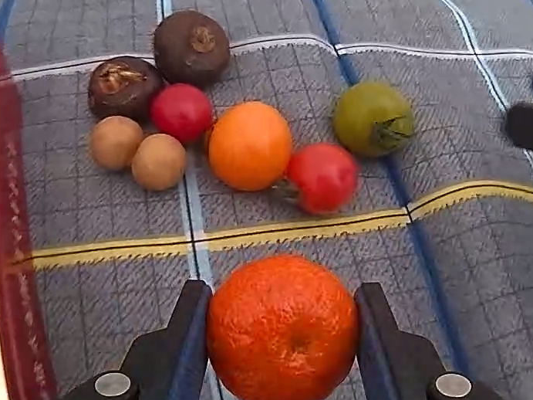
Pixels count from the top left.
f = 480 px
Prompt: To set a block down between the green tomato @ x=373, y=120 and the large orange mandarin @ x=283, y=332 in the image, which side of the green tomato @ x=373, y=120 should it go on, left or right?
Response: left

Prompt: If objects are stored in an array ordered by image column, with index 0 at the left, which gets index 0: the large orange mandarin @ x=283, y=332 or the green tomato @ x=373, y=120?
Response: the large orange mandarin

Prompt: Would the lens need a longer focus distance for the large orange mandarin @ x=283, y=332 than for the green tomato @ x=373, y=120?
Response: no

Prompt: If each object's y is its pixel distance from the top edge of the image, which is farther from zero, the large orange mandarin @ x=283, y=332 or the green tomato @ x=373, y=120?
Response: the large orange mandarin

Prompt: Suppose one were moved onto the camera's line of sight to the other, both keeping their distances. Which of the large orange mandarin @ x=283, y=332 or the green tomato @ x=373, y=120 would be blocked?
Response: the green tomato

